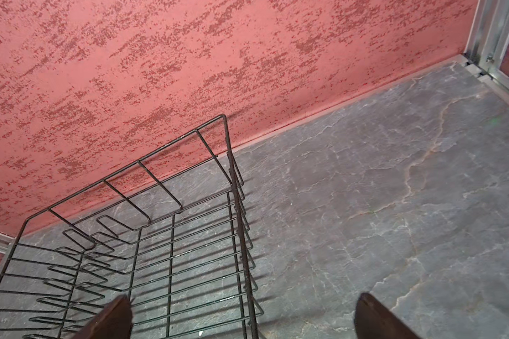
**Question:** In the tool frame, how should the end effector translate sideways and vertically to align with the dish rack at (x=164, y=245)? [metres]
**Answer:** 0.125 m to the left, 0.201 m down

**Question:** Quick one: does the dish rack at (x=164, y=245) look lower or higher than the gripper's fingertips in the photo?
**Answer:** higher

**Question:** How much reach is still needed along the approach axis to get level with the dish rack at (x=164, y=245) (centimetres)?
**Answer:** 25.2 cm

